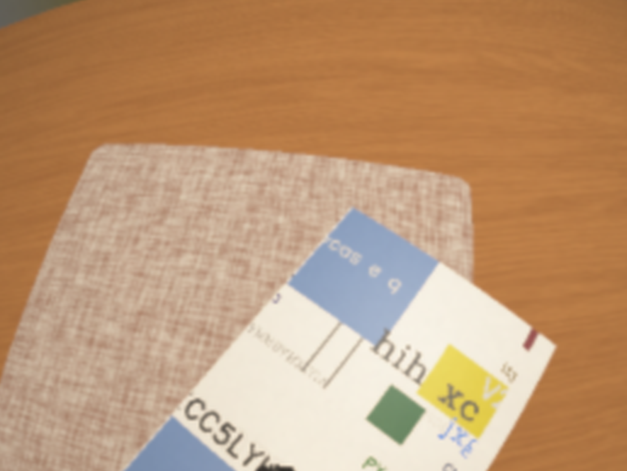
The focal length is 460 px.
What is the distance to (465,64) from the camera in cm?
38.4

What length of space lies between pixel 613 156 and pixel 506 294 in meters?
0.19

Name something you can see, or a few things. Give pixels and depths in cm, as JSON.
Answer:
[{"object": "book", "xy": [346, 409], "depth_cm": 21.2}]

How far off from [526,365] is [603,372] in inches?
2.71

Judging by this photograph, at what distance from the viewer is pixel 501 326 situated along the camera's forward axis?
236mm

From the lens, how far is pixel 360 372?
222 millimetres

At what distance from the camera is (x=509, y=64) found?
0.39 m

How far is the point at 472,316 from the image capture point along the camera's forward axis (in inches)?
9.42

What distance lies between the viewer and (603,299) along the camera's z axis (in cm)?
26.6

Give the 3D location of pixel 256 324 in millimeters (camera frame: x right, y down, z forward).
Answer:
(-29, 46, 235)

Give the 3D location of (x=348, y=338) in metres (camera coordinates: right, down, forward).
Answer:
(0.018, 0.052, 0.232)

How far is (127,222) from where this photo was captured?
11.48 inches

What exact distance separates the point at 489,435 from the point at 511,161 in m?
0.20

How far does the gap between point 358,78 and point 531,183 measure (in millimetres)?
156

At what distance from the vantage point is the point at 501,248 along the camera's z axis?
283 millimetres
